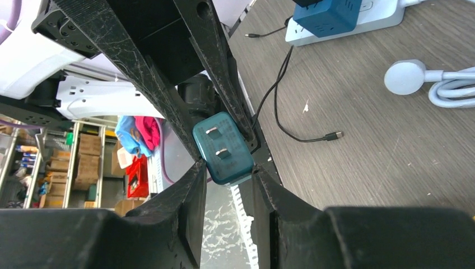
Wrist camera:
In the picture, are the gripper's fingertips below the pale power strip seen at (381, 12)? yes
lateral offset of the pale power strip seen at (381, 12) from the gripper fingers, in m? right 0.182 meters
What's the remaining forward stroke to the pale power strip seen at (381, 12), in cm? 21.9 centimeters
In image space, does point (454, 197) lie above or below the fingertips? below
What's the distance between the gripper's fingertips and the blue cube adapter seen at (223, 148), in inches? 0.6 inches
